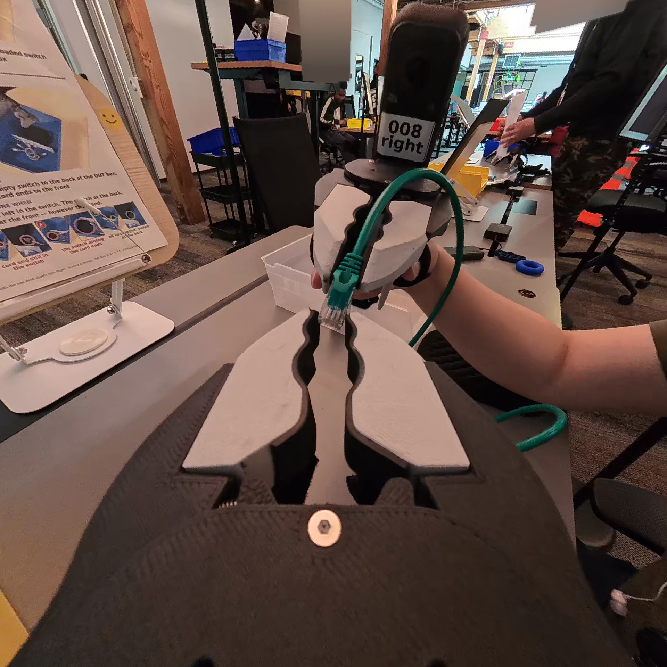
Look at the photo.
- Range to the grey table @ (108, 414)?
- about 358 mm
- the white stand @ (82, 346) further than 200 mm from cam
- yes
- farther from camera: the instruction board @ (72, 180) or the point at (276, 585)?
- the instruction board @ (72, 180)
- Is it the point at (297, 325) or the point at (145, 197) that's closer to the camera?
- the point at (297, 325)
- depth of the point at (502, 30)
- about 4629 mm
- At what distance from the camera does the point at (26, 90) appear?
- about 306 mm
